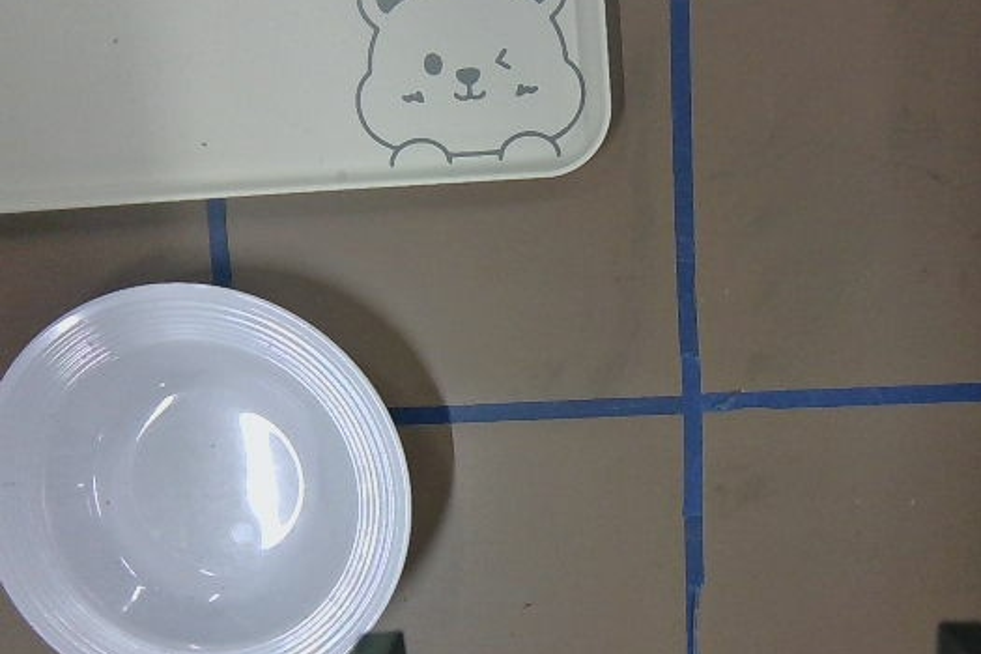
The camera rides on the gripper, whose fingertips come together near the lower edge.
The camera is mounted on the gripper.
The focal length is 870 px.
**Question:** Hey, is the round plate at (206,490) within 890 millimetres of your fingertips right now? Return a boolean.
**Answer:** true

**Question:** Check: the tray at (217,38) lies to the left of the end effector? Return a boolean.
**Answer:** true

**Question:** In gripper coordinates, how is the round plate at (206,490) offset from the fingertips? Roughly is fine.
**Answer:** 23 centimetres to the left, 6 centimetres down, 31 centimetres forward

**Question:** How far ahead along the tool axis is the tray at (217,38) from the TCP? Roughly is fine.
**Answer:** approx. 30 centimetres

